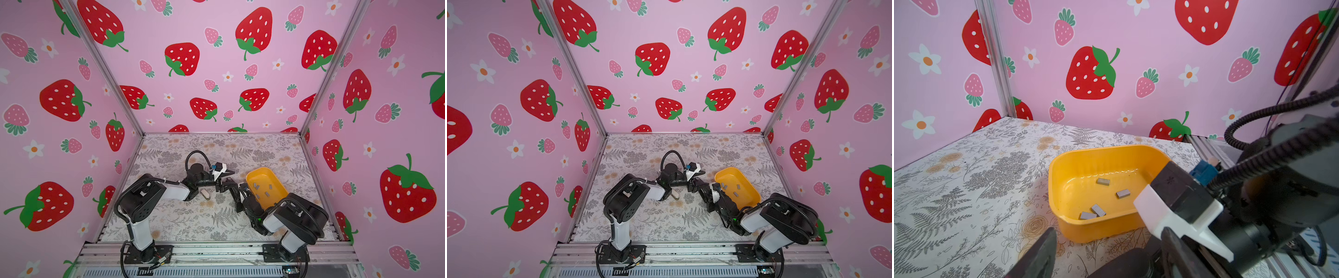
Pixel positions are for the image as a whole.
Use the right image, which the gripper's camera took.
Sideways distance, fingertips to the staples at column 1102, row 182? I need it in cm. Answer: left by 1.3
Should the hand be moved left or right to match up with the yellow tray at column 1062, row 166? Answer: left
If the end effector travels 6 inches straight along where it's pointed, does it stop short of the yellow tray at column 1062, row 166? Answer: yep
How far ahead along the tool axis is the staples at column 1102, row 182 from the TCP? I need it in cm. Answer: 21.0
